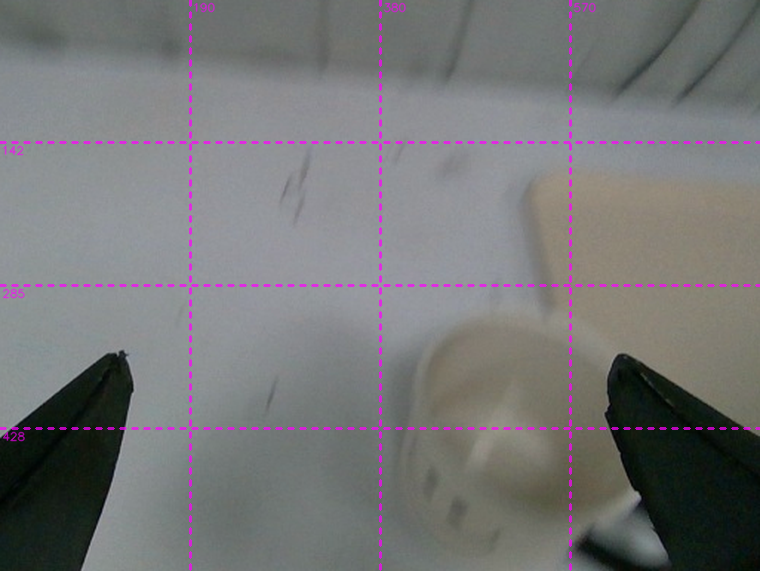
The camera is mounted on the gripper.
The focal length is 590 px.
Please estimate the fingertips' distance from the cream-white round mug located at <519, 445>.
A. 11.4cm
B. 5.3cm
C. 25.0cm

C.

